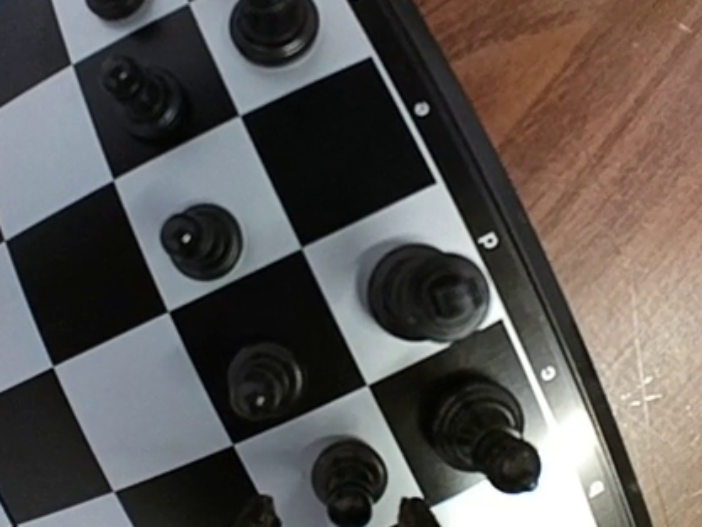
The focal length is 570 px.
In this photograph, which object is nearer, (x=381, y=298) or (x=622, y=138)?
(x=381, y=298)

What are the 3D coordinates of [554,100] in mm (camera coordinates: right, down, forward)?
(53, -41, 135)

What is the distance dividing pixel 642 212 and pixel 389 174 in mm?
71

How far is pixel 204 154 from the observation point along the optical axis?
11.7 cm

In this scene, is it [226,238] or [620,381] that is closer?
[226,238]

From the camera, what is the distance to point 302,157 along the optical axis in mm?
117

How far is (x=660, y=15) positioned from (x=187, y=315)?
0.151 meters

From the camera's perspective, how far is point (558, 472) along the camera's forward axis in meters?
0.117

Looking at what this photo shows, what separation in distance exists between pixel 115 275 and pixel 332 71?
65mm

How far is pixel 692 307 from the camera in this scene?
135 mm

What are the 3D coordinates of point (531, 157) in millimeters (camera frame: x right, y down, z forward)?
(45, -26, 135)

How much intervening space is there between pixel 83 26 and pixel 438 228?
0.316 feet

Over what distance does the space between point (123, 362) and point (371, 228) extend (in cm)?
6.1

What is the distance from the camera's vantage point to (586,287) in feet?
0.441

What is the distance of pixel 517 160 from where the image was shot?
0.443 ft

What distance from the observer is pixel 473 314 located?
0.080m

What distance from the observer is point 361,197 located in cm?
11.7

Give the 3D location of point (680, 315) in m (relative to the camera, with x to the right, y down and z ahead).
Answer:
(0.088, 0.015, 0.135)

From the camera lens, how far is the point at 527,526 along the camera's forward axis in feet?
0.382

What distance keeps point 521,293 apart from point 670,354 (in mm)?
55
